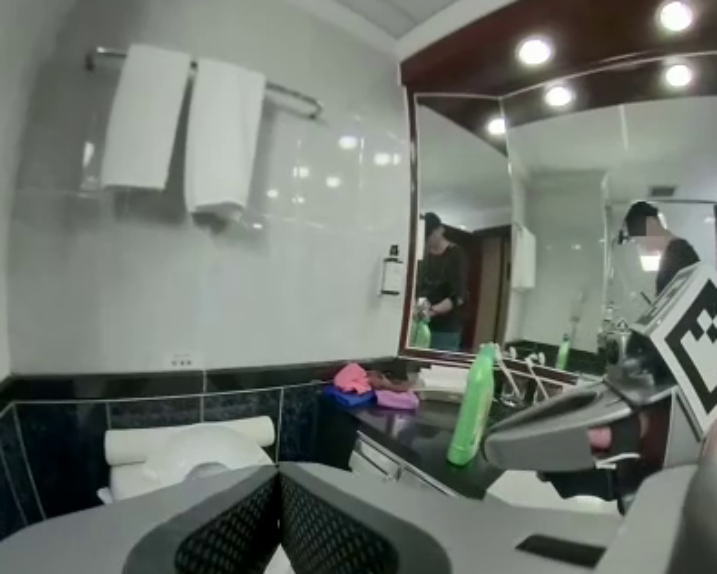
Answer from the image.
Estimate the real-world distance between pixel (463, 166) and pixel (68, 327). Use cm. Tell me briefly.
The segment joining pixel (463, 166) and pixel (68, 327) has a length of 133.5 cm.
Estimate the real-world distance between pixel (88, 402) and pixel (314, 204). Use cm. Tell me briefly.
The segment joining pixel (88, 402) and pixel (314, 204) has a length of 76.7 cm.
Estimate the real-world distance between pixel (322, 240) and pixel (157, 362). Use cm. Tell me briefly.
The segment joining pixel (322, 240) and pixel (157, 362) has a length of 54.3 cm.
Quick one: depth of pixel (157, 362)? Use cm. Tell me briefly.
Looking through the camera, pixel (157, 362) is about 47.8 cm away.
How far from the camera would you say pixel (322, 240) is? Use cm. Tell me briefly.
The depth of pixel (322, 240) is 78.4 cm.
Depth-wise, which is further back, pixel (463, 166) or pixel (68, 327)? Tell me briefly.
Comparing pixel (68, 327) and pixel (463, 166), the more distant object is pixel (463, 166).
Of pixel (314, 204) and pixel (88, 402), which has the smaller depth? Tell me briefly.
In the comparison between pixel (314, 204) and pixel (88, 402), the closer to the camera is pixel (88, 402).
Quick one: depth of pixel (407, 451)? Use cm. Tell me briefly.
From the viewpoint of this photo, pixel (407, 451) is 54.3 cm away.
